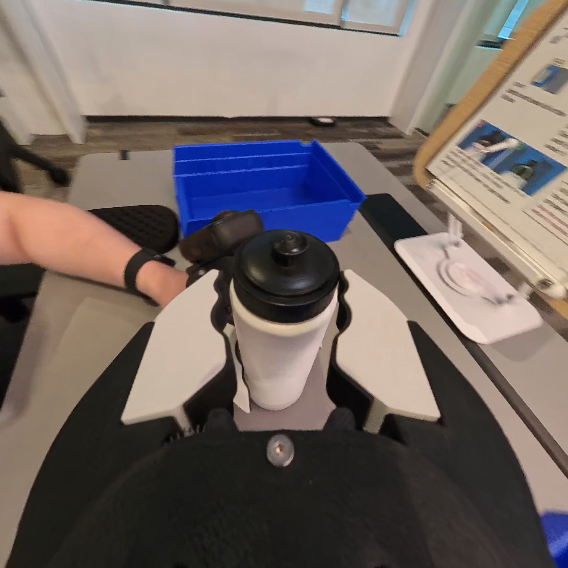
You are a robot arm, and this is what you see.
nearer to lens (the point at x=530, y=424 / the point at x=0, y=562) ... point at x=0, y=562
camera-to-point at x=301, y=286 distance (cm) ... 12
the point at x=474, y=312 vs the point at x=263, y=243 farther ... point at x=474, y=312
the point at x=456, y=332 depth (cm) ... 37
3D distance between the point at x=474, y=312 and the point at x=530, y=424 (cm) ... 16
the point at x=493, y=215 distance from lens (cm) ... 30
